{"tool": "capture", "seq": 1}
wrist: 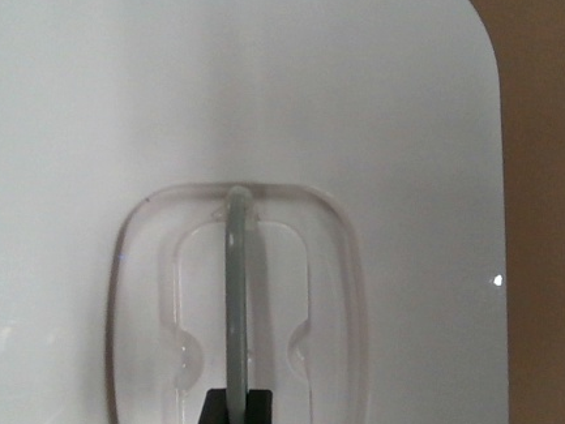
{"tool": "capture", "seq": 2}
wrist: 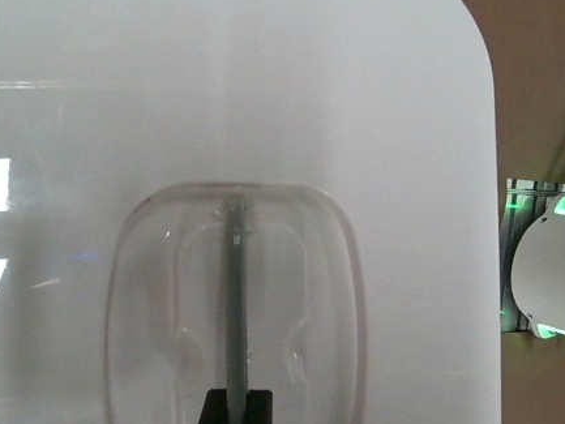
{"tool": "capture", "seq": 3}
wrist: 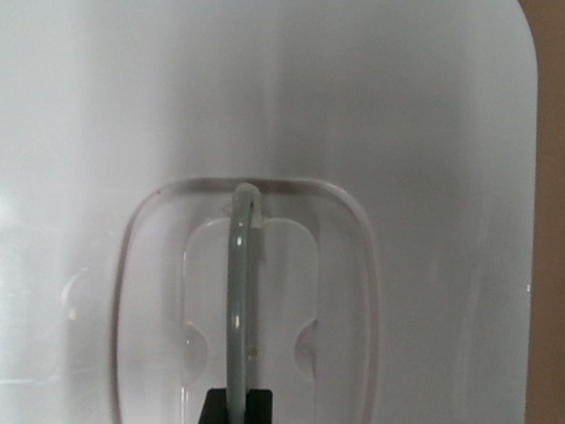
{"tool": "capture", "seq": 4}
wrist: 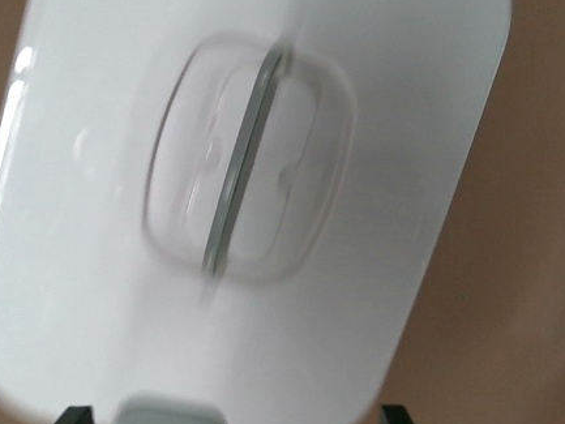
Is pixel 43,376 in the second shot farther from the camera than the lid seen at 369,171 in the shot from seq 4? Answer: Nope.
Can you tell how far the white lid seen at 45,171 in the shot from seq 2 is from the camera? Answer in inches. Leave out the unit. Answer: 7.0
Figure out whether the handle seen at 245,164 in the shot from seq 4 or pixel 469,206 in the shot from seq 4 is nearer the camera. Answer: handle seen at 245,164 in the shot from seq 4
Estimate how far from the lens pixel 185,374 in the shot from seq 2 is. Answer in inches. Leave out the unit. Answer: 7.4
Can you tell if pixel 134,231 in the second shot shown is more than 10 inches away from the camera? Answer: Nope.
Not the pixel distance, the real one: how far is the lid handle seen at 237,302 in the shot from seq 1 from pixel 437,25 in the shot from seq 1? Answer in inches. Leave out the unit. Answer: 5.8
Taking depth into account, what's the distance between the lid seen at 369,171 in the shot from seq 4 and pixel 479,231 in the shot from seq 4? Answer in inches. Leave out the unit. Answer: 9.2
